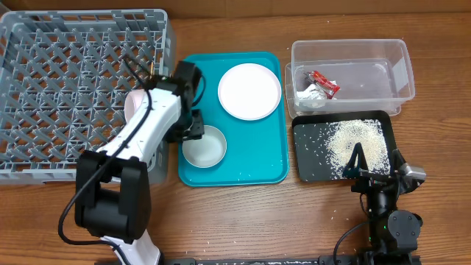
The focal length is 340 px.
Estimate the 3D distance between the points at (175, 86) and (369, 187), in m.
0.433
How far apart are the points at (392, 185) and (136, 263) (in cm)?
52.1
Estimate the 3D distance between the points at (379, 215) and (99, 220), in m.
0.514
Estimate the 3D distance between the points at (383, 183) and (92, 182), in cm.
53.8
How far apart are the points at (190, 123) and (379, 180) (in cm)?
41.3
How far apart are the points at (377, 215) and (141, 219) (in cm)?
45.7
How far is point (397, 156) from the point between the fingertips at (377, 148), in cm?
4.9
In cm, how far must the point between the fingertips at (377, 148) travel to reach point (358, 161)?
8.4
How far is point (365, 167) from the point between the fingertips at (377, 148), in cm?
8.7
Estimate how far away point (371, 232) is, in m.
0.666
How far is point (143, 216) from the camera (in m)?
0.487
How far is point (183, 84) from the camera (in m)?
0.615
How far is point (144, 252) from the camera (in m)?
0.610
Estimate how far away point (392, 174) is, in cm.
75.3
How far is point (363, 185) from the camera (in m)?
0.682
